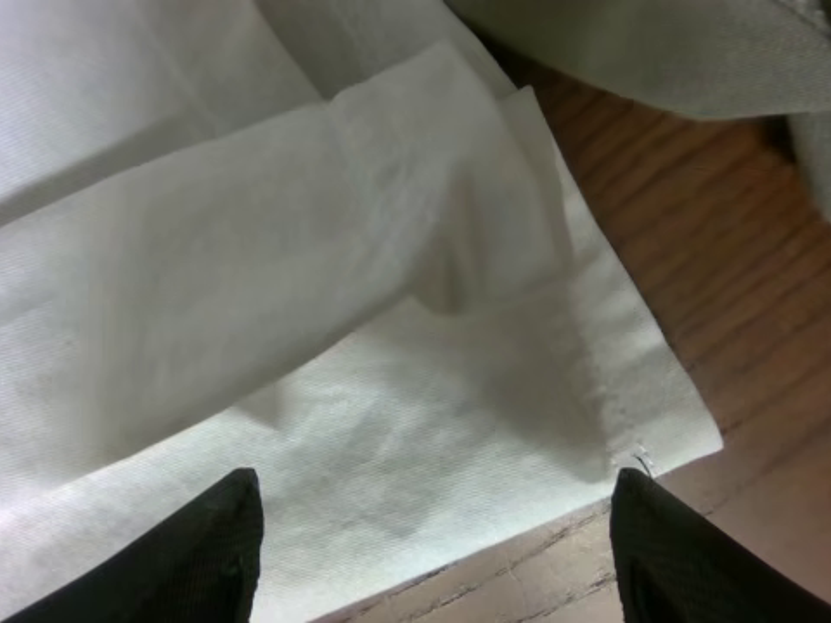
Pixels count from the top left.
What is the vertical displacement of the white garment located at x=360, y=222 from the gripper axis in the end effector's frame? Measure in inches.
Up by 1.7in.

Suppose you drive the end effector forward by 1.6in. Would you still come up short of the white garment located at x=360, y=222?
No.

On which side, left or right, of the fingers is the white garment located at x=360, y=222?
Left.

